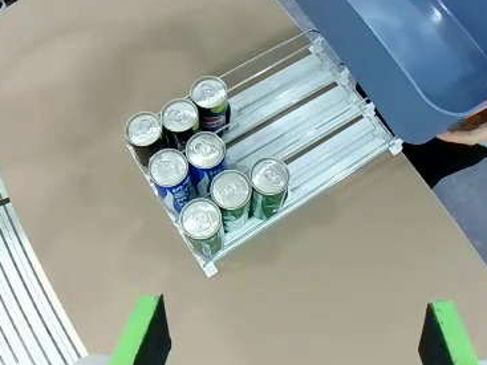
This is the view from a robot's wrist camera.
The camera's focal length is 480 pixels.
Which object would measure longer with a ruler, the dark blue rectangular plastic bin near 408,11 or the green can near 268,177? the dark blue rectangular plastic bin
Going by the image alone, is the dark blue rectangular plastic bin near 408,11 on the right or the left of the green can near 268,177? right
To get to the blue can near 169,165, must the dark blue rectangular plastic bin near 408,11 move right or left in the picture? left
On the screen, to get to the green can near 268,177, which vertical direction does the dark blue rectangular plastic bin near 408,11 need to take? down
